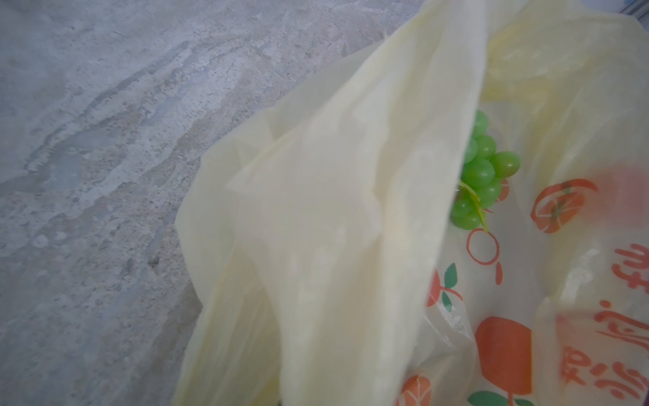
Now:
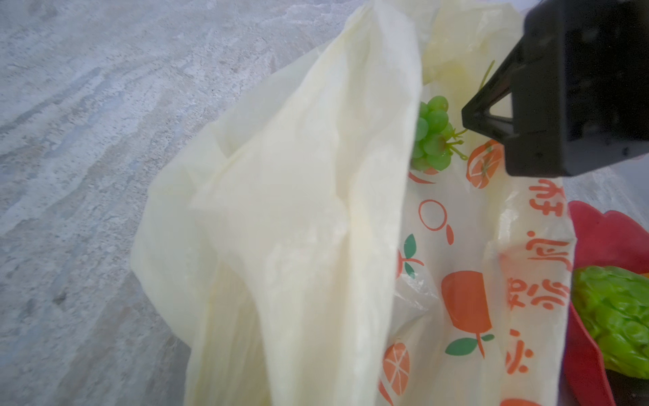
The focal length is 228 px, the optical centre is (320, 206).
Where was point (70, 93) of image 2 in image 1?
[163, 64]
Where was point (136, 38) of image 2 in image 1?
[219, 14]
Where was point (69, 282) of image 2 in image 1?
[161, 248]
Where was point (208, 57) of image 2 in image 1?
[284, 39]
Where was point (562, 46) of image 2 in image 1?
moved
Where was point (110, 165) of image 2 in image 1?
[197, 139]
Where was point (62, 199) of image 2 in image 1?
[155, 166]
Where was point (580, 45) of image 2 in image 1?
moved
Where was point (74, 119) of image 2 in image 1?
[166, 90]
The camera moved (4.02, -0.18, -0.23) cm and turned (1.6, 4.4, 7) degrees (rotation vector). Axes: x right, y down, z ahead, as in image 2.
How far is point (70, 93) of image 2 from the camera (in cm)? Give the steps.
In image 1: (163, 64)
Lens distortion: small, but non-square pixels can throw off triangulation
Depth by eye ≈ 16.4 cm
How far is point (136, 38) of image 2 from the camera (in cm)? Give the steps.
In image 1: (219, 14)
Lens distortion: small, but non-square pixels can throw off triangulation
Depth by eye ≈ 20.2 cm
